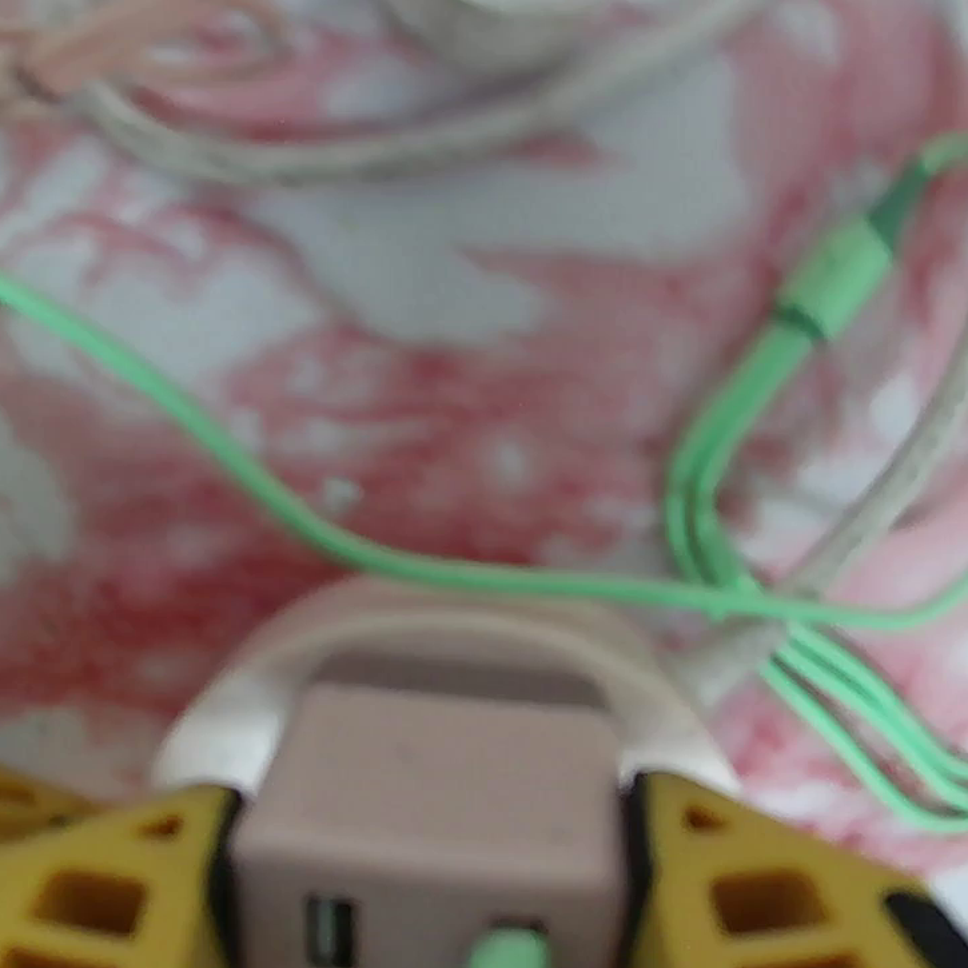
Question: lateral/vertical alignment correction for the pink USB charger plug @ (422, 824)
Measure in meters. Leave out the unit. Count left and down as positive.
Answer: [0.003, -0.013]

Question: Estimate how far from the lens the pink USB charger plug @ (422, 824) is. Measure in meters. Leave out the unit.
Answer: 0.079

